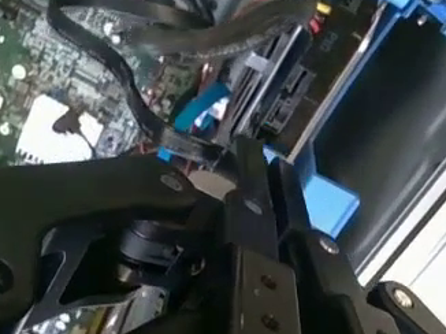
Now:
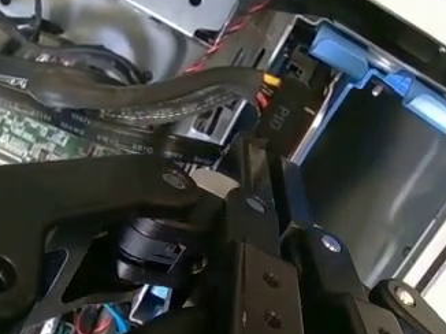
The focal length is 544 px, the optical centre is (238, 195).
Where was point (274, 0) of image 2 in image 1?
out of view
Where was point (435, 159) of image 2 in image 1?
out of view
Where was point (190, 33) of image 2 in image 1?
out of view
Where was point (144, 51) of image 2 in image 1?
out of view
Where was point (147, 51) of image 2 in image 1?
out of view
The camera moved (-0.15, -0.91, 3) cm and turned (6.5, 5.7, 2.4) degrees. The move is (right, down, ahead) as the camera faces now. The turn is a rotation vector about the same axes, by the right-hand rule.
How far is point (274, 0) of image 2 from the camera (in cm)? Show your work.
Same point in image 1: out of view, so can't triangulate
Depth ≈ 19.2 cm
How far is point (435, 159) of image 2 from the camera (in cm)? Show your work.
Same point in image 1: out of view, so can't triangulate
Depth ≈ 18.6 cm
